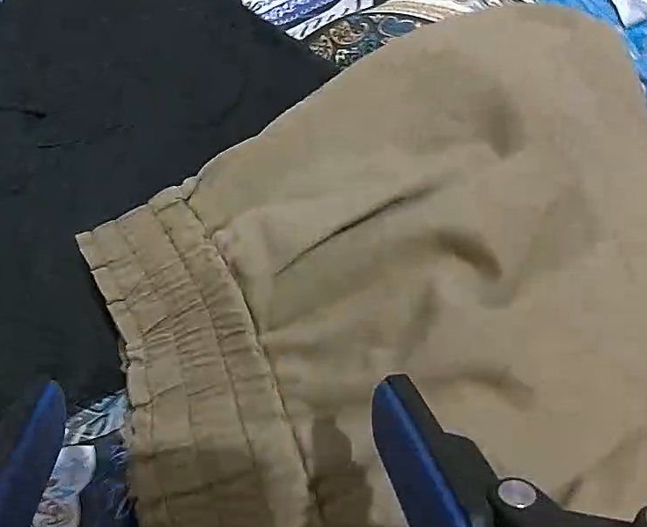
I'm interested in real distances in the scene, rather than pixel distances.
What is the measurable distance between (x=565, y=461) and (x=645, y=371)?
0.047 metres

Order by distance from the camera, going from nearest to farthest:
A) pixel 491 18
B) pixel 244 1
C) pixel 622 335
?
pixel 622 335
pixel 491 18
pixel 244 1

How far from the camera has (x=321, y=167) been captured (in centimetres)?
20.6

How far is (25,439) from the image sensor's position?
0.081 m

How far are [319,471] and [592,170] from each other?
0.512ft

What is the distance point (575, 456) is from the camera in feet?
0.462

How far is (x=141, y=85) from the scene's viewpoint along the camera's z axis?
0.280 m

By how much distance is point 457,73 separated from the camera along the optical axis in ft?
0.720

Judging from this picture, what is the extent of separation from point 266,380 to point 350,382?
1.06 inches

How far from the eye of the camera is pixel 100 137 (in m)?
0.261

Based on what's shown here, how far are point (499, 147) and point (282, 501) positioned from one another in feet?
0.484

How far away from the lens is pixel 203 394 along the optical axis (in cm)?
16.9

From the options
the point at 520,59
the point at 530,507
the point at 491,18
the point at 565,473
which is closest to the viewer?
the point at 530,507

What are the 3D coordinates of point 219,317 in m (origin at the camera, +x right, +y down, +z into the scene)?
(-0.036, 0.019, 0.185)

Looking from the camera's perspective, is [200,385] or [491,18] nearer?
[200,385]

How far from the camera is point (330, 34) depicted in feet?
1.059

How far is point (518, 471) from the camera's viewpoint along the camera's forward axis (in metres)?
0.137

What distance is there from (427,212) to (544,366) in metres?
0.063

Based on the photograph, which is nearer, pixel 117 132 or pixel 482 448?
pixel 482 448

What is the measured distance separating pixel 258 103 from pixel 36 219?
13.2 cm

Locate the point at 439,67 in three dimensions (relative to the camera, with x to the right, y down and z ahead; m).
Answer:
(0.053, -0.084, 0.224)

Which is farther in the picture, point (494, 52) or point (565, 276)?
point (494, 52)

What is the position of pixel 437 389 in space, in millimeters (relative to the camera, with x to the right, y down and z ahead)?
(33, 35, 149)
